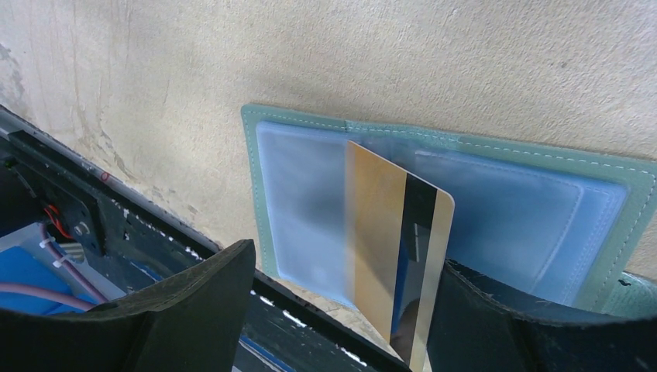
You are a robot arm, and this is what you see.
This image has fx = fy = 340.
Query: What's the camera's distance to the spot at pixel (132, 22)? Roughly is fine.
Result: 18 centimetres
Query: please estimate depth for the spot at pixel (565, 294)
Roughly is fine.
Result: 13 centimetres
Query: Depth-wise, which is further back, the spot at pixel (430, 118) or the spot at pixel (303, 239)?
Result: The spot at pixel (303, 239)
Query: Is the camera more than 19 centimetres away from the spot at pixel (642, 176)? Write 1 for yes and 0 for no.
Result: 0
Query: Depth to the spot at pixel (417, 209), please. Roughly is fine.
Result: 11 centimetres
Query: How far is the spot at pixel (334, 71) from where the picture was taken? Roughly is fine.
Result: 13 centimetres
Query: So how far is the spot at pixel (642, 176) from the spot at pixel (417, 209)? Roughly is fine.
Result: 7 centimetres
